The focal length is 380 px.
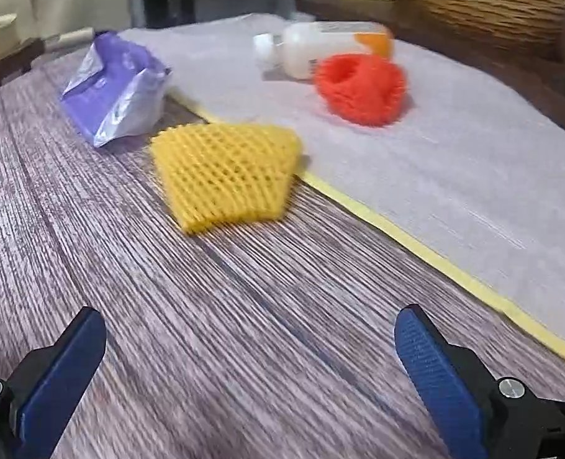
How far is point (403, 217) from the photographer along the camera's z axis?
237mm

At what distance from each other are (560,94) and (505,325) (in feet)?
1.37

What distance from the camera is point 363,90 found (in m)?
0.30

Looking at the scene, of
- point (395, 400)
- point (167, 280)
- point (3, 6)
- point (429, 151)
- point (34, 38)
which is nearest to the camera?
point (395, 400)

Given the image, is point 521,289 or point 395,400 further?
point 521,289

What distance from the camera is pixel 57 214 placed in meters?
0.24

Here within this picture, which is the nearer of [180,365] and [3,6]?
[180,365]

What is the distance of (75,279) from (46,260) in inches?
1.23

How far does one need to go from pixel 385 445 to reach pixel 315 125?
0.25 metres

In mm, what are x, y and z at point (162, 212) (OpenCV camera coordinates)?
(-78, -11, 241)

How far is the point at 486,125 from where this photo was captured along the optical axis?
0.32m

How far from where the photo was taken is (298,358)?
17.2 centimetres

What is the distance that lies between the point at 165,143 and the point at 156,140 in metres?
0.01

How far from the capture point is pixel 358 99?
11.92 inches

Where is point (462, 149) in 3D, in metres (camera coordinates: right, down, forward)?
(0.150, -0.063, 0.287)

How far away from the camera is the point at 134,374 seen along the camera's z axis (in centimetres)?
16.3

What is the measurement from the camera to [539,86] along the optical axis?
41.5 cm

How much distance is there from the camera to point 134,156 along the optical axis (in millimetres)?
286

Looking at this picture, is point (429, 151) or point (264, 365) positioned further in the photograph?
point (429, 151)

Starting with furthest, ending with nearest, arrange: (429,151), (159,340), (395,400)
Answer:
(429,151), (159,340), (395,400)

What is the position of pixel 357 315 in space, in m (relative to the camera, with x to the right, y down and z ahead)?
(0.038, 0.044, 0.189)

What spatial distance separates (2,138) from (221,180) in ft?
0.92

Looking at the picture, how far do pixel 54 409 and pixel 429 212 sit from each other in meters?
0.23
